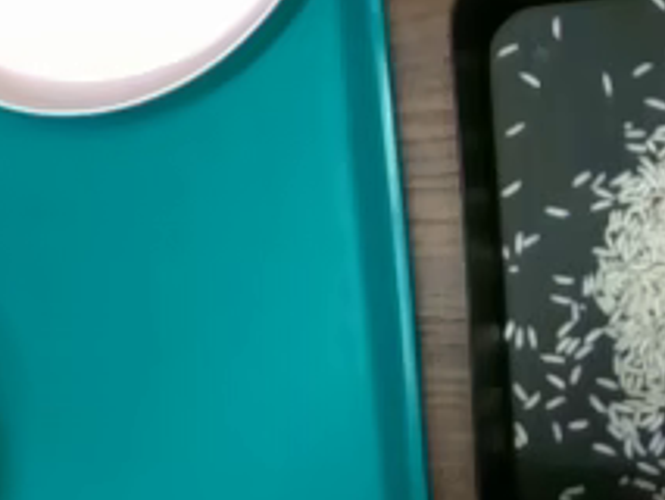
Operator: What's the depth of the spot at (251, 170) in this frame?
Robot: 357mm.
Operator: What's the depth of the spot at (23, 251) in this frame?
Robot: 369mm.
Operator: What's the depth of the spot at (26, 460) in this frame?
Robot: 365mm.
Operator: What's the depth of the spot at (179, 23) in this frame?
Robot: 357mm.
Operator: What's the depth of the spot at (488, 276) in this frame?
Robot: 343mm.
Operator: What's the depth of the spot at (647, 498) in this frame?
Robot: 332mm.
